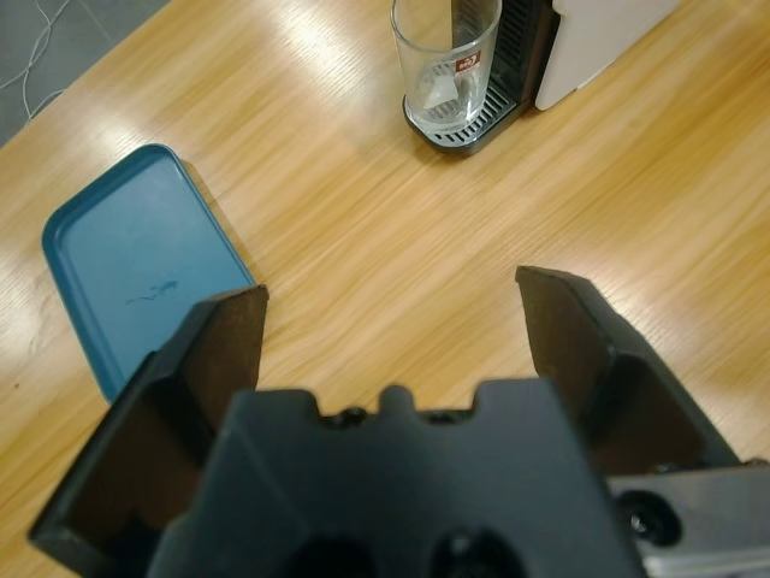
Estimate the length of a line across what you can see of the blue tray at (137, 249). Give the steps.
Physical span ≈ 17.0 cm
Edge pixels: (70, 316), (208, 209)
Span in the image = √((208 − 70)² + (316 − 209)²) = 175 px
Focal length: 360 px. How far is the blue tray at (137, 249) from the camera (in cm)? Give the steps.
Depth = focal length × physical span / span in the image = 360 × 17.0 / 175 = 35.0 cm
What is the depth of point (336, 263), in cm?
32.8
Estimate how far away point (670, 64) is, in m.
0.32
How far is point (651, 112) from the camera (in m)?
0.31
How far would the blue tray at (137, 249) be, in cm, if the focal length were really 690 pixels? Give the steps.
Depth = focal length × physical span / span in the image = 690 × 17.0 / 175 = 67.0 cm
